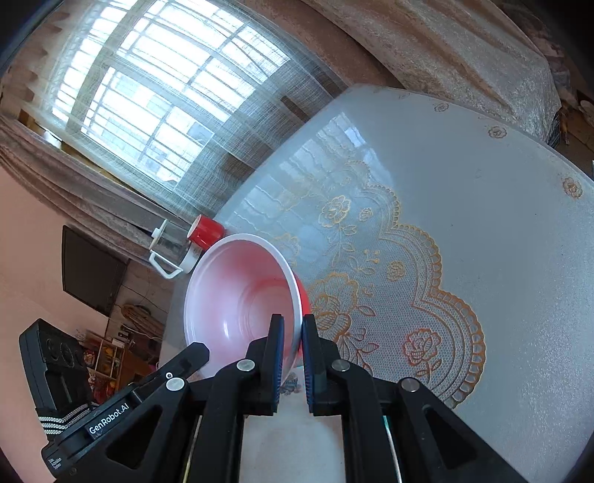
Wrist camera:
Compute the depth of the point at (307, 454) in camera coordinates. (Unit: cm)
14.5
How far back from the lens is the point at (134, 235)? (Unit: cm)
97.1
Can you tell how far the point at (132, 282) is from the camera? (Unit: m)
1.482
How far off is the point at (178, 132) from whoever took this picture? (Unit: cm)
88.5
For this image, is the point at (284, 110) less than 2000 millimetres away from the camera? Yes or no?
yes
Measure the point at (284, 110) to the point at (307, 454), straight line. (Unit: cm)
104.8
